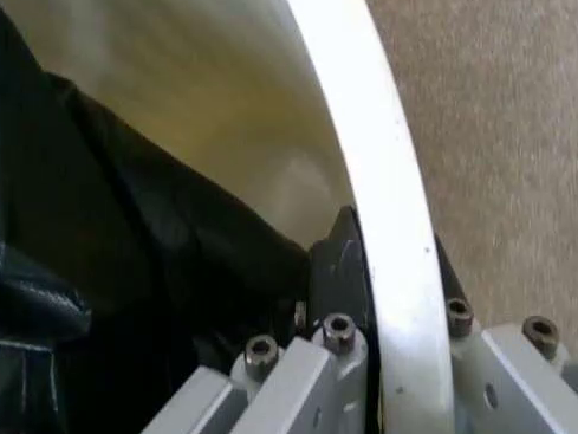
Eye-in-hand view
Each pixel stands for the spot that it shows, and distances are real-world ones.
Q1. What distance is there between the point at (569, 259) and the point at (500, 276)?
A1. 5.6 centimeters

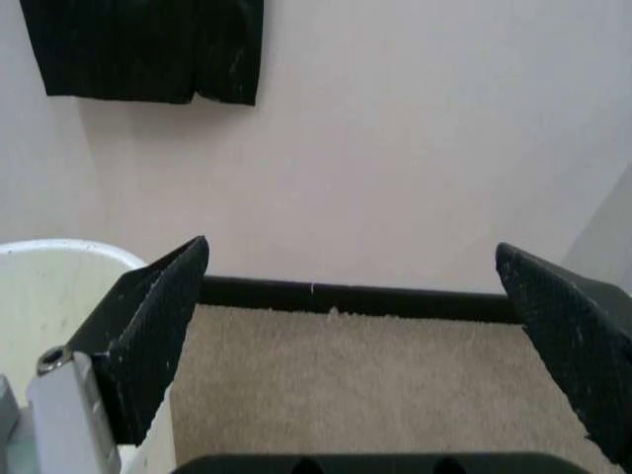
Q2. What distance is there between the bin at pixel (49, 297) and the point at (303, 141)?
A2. 37.6 centimeters

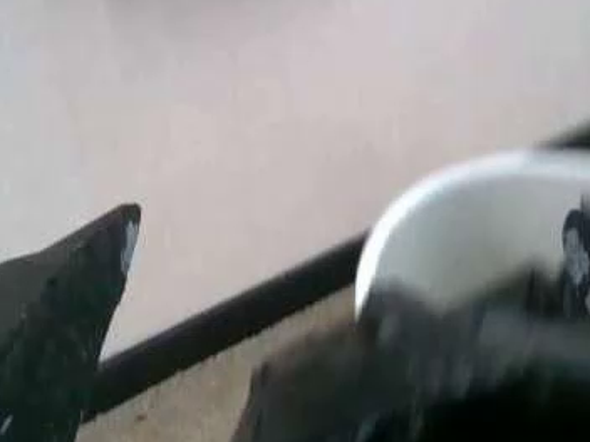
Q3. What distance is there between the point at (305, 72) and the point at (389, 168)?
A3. 17.8 centimeters

